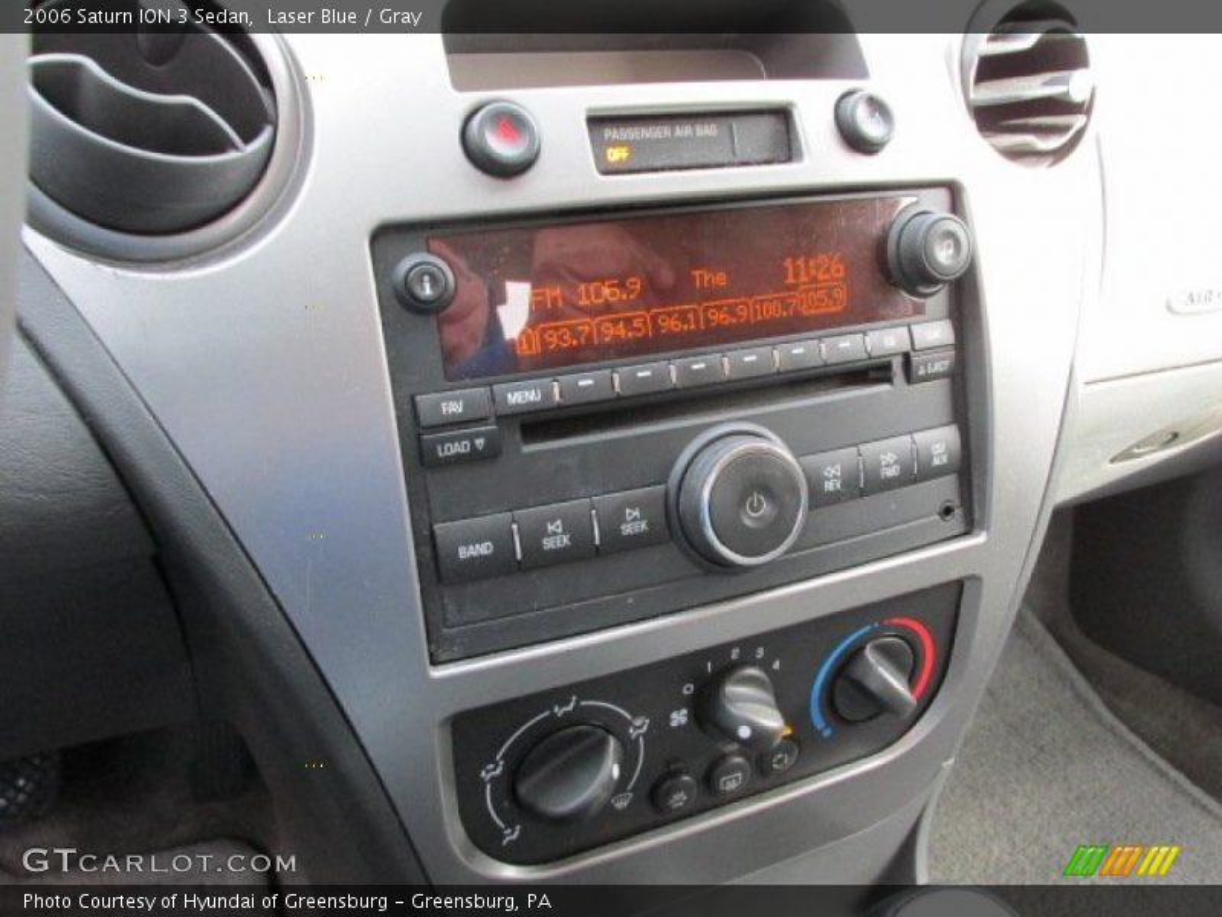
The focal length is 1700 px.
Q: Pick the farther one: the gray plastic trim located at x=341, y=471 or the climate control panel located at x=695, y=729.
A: the climate control panel
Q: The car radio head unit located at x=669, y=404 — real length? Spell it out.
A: nineteen centimetres
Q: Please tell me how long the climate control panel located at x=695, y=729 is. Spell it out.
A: nineteen centimetres
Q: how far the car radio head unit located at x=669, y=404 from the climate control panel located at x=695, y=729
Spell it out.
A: thirteen centimetres
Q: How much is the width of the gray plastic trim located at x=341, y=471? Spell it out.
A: thirty centimetres
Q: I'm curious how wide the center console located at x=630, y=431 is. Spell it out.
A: thirty-five centimetres
